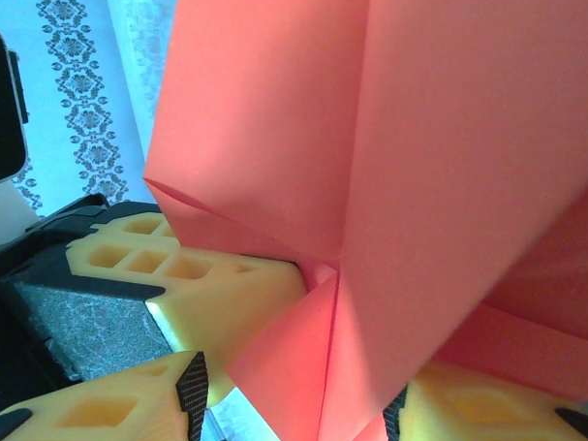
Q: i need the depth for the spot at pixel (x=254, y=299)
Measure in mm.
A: About 97 millimetres from the camera.
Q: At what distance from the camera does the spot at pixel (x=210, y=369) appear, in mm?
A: 93 millimetres, roughly.
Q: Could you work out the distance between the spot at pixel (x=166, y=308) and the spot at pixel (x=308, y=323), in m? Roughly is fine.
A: ~0.04 metres
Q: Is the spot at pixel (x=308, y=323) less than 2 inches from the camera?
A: No.
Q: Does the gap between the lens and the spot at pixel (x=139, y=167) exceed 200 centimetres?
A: No.
